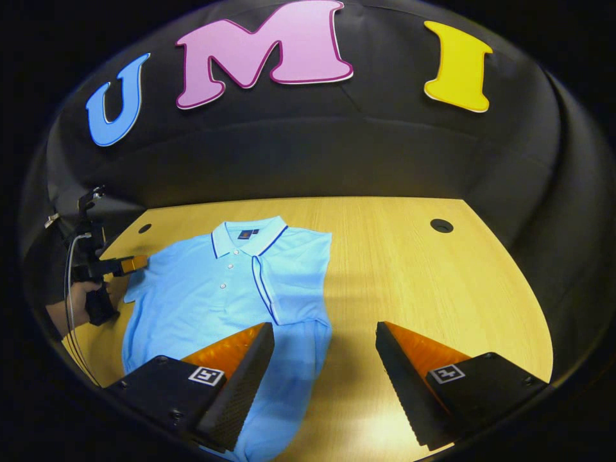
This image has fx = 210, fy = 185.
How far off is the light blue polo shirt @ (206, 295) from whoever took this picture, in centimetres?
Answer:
29.2 cm
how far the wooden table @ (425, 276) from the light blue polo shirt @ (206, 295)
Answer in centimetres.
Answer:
35.0 cm
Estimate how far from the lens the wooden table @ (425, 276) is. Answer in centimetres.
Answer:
27.3 cm
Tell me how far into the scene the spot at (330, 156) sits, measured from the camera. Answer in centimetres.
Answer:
42.1 cm
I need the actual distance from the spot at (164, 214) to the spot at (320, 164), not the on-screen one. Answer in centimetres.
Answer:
57.4 cm
